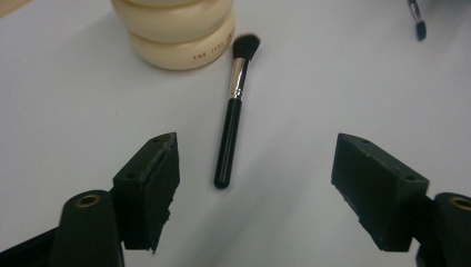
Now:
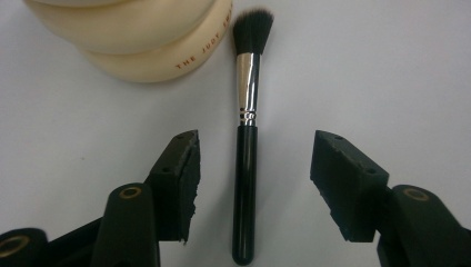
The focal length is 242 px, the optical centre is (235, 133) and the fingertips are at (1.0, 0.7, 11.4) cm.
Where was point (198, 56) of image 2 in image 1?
[208, 53]
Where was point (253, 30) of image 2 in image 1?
[246, 46]
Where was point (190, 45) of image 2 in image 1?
[204, 44]
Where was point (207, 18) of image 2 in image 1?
[217, 30]
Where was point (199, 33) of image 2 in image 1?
[211, 39]
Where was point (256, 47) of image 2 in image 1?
[247, 56]
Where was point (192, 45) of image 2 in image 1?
[205, 45]
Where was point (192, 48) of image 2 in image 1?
[205, 47]
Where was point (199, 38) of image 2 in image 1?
[210, 41]
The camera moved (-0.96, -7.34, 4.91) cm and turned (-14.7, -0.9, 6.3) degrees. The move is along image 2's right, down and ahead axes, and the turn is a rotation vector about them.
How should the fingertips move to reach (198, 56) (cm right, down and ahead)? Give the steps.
Same point in image 1: (208, 53)
Lens distortion: small
With the camera's turn undone = (208, 53) rotated by (14.7, 0.9, -6.3) degrees = (195, -20)
Shift in y = -20 - 56 = -76 px
Pixels from centre = -20 - 133 = -153 px
Depth = (focal length * move down - pixels from centre * move ahead) / shift = (242 * (-7.34) - (-153) * 4.91) / (-76) = (-1776.28 - (-751.23)) / (-76) = -1025.05 / (-76) = 13.5 cm
Right of the camera = (x - centre x) * depth / focal length = (198 - 235) * 13.5 / 242 = -2.1 cm
Down from the camera = (y - centre y) * depth / focal length = (56 - 133) * 13.5 / 242 = -4.3 cm
Offset = (right, down, depth) - fingertips = (-2.1, -4.3, 13.5) - (1.0, 0.7, 11.4) = (-3.1, -5.0, 2.1) cm
Between the fingers? no
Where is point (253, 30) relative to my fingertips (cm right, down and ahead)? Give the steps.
Same point in image 1: (246, 46)
Lens distortion: small
With the camera's turn undone = (246, 46) rotated by (14.7, 0.9, -6.3) degrees = (237, -34)
Shift in y = -34 - 30 = -64 px
Pixels from centre = -34 - 133 = -167 px
Depth = (focal length * move down - pixels from centre * move ahead) / shift = (242 * (-7.34) - (-167) * 4.91) / (-64) = (-1776.28 - (-819.97)) / (-64) = -956.31 / (-64) = 14.9 cm
Right of the camera = (x - centre x) * depth / focal length = (253 - 235) * 14.9 / 242 = 1.1 cm
Down from the camera = (y - centre y) * depth / focal length = (30 - 133) * 14.9 / 242 = -6.3 cm
Offset = (right, down, depth) - fingertips = (1.1, -6.3, 14.9) - (1.0, 0.7, 11.4) = (0.1, -7.0, 3.5) cm
Between the fingers? no
